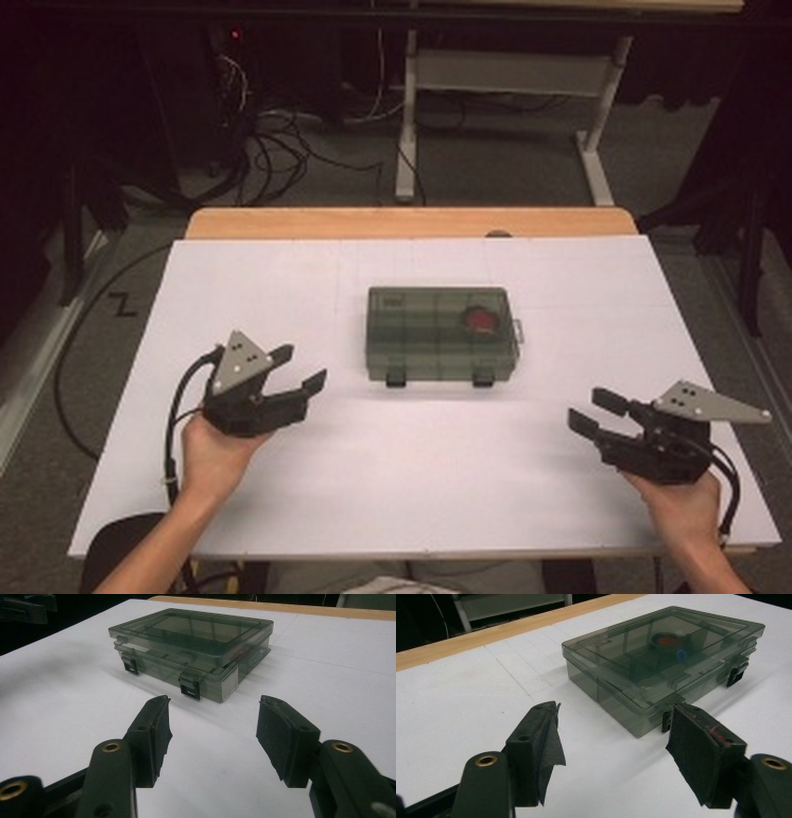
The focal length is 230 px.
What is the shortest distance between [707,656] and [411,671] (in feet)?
1.183

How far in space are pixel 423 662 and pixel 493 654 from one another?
4.77 inches

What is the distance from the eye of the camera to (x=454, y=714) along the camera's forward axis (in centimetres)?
24.3

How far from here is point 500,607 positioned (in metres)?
1.525

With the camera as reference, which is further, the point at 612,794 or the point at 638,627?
the point at 638,627

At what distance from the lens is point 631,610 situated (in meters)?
0.453

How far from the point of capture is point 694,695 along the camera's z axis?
0.245 metres

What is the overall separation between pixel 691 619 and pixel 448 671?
0.338 meters

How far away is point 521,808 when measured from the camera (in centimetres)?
17.0

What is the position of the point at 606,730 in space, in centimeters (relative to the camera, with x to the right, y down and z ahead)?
(1.3, 2.4, 22.8)

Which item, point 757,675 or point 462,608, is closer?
point 757,675

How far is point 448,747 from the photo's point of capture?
211 mm

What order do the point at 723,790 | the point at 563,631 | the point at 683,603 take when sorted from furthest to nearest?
the point at 683,603 → the point at 563,631 → the point at 723,790

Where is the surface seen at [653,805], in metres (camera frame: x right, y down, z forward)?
(0.045, 0.076, 0.174)

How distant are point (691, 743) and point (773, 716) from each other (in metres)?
0.223

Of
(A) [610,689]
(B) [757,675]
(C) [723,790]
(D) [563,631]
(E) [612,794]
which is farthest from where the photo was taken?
(D) [563,631]

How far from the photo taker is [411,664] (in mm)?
346

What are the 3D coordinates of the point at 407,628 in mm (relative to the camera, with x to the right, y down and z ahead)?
(-1043, -433, 1261)

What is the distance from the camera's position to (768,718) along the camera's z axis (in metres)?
0.242

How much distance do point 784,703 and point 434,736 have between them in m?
0.372

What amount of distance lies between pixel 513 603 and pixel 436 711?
153.3 cm

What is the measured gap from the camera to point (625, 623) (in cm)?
30.5

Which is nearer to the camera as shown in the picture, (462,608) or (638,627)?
(638,627)
